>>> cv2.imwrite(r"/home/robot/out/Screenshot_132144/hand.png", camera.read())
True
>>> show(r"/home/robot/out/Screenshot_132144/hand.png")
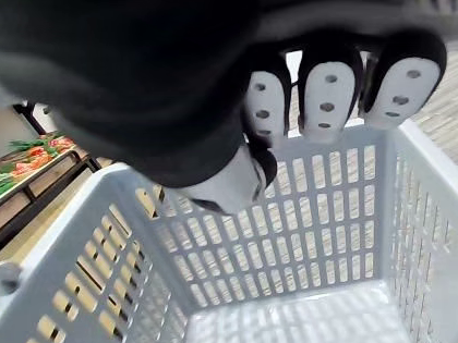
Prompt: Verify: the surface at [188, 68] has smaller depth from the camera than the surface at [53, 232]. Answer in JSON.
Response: {"answer": true}

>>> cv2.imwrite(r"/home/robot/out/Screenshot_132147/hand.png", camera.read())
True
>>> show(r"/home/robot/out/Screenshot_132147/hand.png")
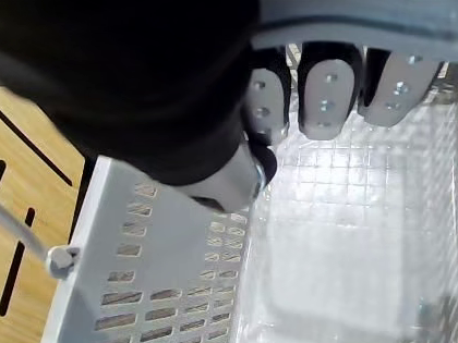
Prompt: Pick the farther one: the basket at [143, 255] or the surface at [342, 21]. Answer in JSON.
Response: {"answer": "basket at [143, 255]"}

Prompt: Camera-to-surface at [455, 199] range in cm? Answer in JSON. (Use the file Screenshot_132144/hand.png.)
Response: {"answer_cm": 14.7}

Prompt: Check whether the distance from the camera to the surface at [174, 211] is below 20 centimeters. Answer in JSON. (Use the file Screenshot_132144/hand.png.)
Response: {"answer": false}

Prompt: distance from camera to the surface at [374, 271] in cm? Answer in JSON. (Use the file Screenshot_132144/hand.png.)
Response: {"answer_cm": 34.0}

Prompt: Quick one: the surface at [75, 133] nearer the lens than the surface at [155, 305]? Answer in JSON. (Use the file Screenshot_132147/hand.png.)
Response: {"answer": true}

